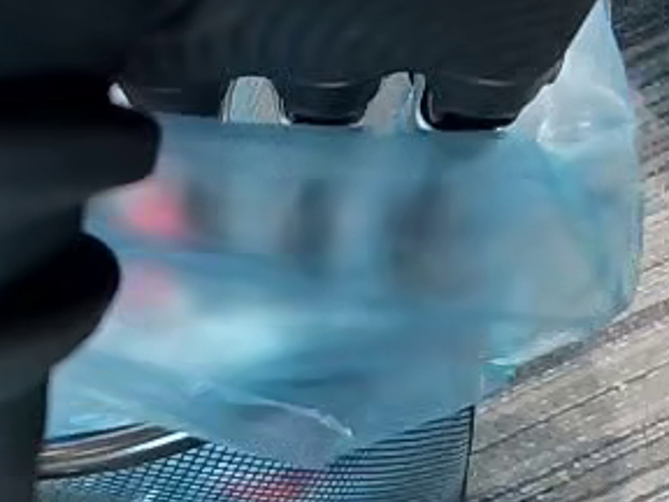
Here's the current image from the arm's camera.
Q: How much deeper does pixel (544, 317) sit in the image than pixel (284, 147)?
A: 35 millimetres
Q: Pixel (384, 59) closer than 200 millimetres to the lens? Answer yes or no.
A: yes
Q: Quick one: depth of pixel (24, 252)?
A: 61 millimetres
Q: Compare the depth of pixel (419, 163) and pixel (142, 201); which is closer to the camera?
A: pixel (142, 201)
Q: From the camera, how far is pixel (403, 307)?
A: 142 millimetres
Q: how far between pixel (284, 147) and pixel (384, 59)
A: 36 millimetres
